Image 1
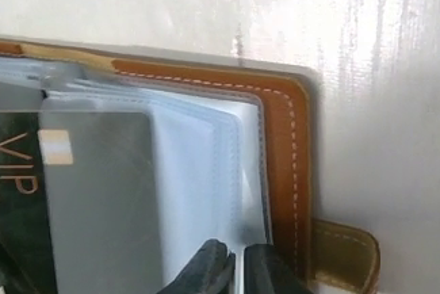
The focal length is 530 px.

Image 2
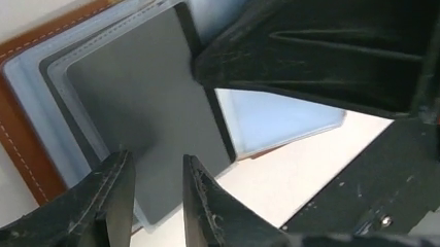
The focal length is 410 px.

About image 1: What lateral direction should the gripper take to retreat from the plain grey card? Right
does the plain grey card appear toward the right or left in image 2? Left
